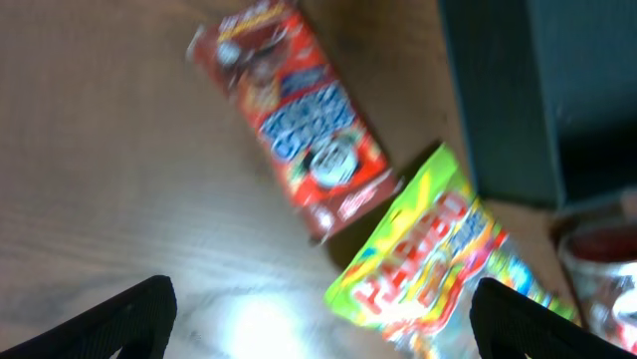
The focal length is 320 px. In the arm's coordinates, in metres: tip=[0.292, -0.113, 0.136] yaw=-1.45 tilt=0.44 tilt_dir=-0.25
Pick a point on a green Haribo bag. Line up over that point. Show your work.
Green Haribo bag: pixel (437, 260)
Going straight down, the gripper lands at: (286, 215)
Gap right in the image ≈ 0.107 m
Gap up in the image ≈ -0.030 m
Image right, in the arm's axes = (cos(yaw), sin(yaw)) = (cos(-1.45), sin(-1.45)) = (0.121, -0.993)
Image up, in the arm's axes = (-sin(yaw), cos(yaw)) = (0.993, 0.121)
Move = gap right * image right + gap up * image up = 0.107 * (0.121, -0.993) + (-0.030) * (0.993, 0.121) = (-0.017, -0.110) m
New position = tip + move = (0.292, -0.113) + (-0.017, -0.110) = (0.275, -0.223) m
Distance to move = sqrt((-0.017)^2 + (-0.110)^2) = 0.111 m
Lined up before the move (within 0.02 m)? 0.111 >= 0.02, so no
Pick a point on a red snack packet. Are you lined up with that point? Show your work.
Red snack packet: pixel (298, 110)
Going straight down, the gripper lands at: (286, 215)
Gap right in the image ≈ 0.003 m
Gap up in the image ≈ 0.070 m
Image right, in the arm's axes = (cos(yaw), sin(yaw)) = (cos(-1.45), sin(-1.45)) = (0.121, -0.993)
Image up, in the arm's axes = (-sin(yaw), cos(yaw)) = (0.993, 0.121)
Move = gap right * image right + gap up * image up = 0.003 * (0.121, -0.993) + 0.070 * (0.993, 0.121) = (0.070, 0.005) m
New position = tip + move = (0.292, -0.113) + (0.070, 0.005) = (0.362, -0.108) m
Distance to move = sqrt(0.070^2 + 0.005^2) = 0.070 m
Lined up (within 0.02 m)? 0.070 >= 0.02, so no
